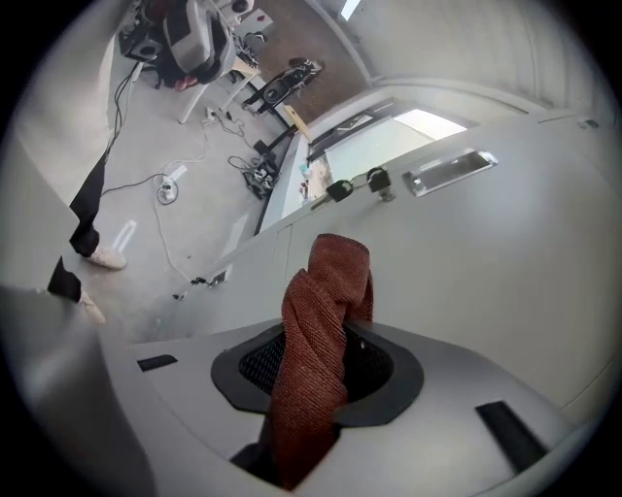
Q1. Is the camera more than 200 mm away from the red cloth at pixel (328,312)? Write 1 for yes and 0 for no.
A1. 0

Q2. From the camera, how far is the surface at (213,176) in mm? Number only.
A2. 1143

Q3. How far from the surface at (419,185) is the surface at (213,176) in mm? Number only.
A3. 1590

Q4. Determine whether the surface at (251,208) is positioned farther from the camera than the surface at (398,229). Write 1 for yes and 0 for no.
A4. 1

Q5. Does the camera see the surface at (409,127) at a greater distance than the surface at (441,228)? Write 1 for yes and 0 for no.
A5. 1

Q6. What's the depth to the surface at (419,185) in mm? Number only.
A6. 126

